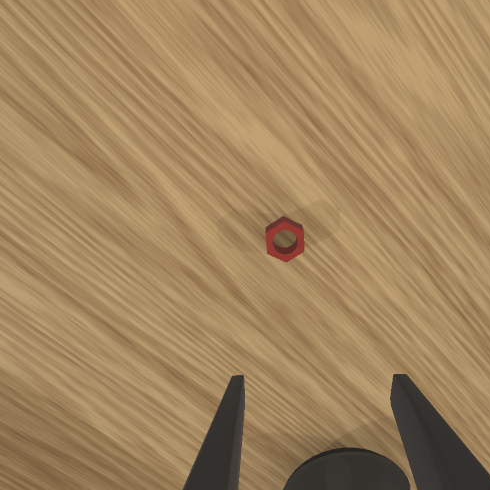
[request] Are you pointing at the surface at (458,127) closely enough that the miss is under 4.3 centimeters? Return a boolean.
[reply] False
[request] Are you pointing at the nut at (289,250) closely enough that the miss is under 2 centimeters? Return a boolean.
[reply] True
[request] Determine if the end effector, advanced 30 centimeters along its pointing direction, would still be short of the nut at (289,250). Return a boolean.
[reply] False
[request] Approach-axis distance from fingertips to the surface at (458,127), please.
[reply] About 12.8 centimeters.
